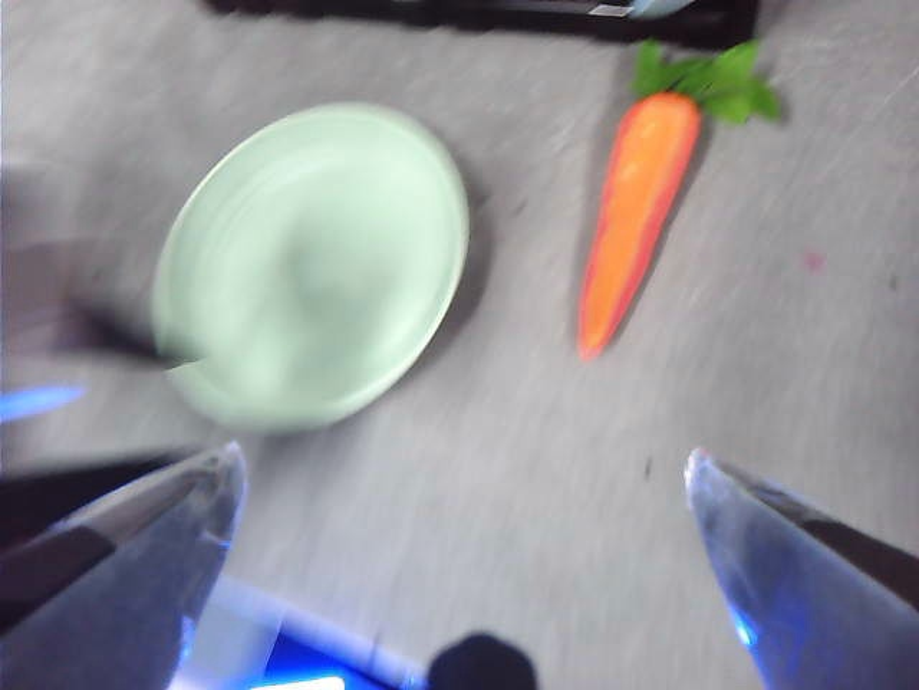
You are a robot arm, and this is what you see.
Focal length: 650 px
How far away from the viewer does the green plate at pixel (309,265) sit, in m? ~0.412 metres
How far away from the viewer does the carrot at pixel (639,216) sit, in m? ~0.339 metres
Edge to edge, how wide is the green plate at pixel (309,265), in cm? ~22.7 centimetres
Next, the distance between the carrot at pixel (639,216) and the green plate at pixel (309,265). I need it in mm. ~205 millimetres
